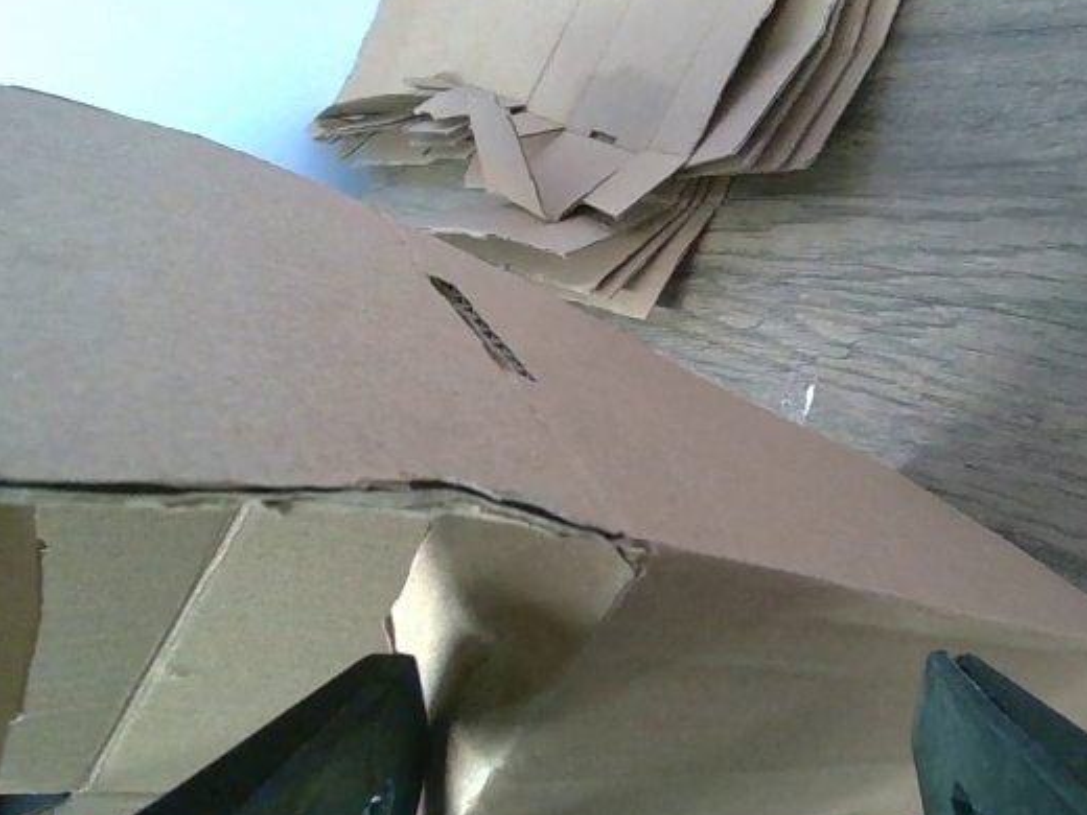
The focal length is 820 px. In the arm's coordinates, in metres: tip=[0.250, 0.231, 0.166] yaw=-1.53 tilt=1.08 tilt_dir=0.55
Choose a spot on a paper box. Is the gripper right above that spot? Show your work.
Paper box: pixel (302, 439)
Where the gripper would land: (672, 701)
Gap right in the image ~ 0.013 m (measured in the arm's xy plane; from this camera angle, the point appears left of the landing spot)
Gap up in the image ~ 0.013 m
Image right, in the arm's axes = (cos(yaw), sin(yaw)) = (cos(-1.53), sin(-1.53)) = (0.041, -0.999)
Image up, in the arm's axes = (-sin(yaw), cos(yaw)) = (0.999, 0.041)
Move = gap right * image right + gap up * image up = 0.013 * (0.041, -0.999) + 0.013 * (0.999, 0.041) = (0.014, -0.012) m
Target = tip + move = (0.250, 0.231) + (0.014, -0.012) = (0.264, 0.219) m
Distance to move = sqrt(0.014**2 + (-0.012)**2) = 0.018 m
Lined up (within 0.02 m)? 0.018 < 0.02, so yes
